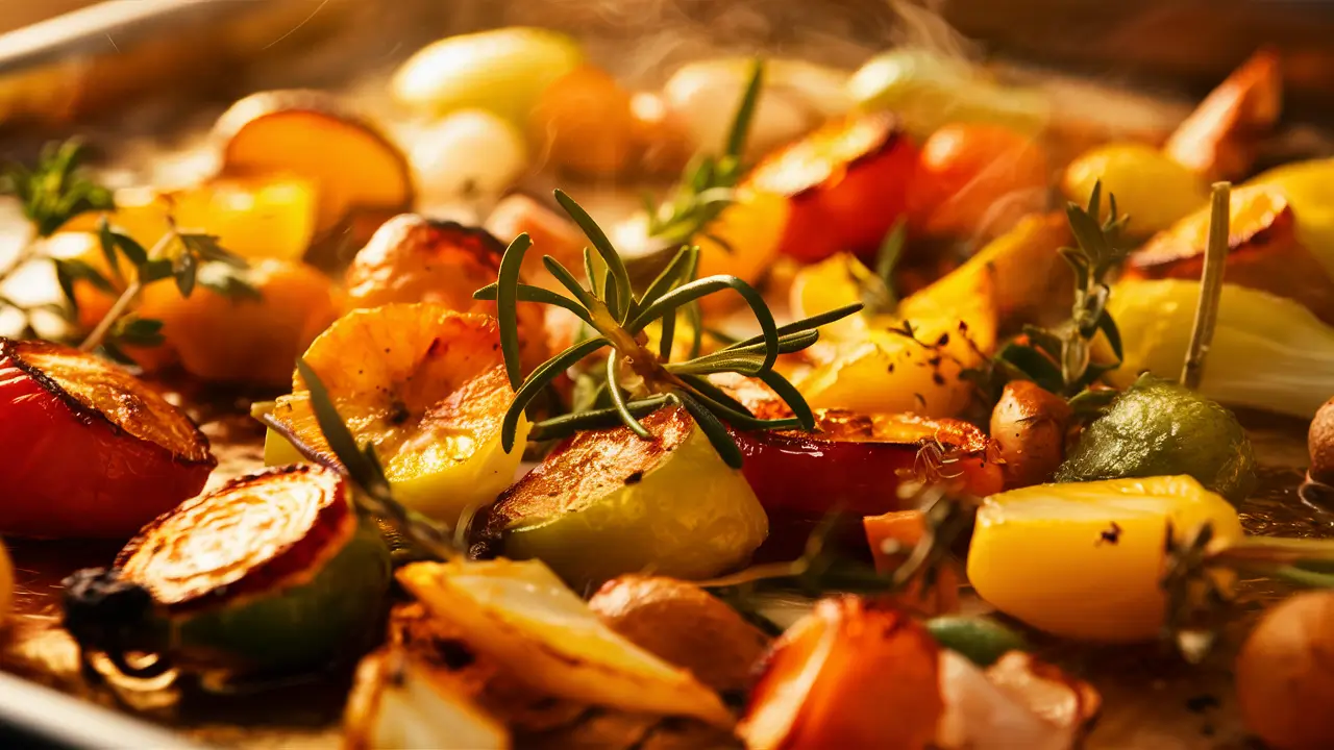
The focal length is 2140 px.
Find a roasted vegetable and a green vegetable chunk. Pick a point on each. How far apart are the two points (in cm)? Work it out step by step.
Roasted vegetable: at (553, 639), depth: about 26.9 cm
Green vegetable chunk: at (1166, 442), depth: about 31.3 cm
Difference across the image: about 9.0 cm
Depth difference = 31.3 - 26.9 = 4.4 cm
Distance = sqrt(difference across the image^2 + depth difference^2) = sqrt(9.0^2 + 4.4^2) = 10.0 cm
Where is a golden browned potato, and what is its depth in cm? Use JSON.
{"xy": [438, 272], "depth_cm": 35.5}
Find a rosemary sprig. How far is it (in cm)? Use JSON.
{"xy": [632, 351], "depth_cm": 30.2}
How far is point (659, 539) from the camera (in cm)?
30.1
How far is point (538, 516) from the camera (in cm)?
30.4
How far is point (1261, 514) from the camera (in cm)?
33.1
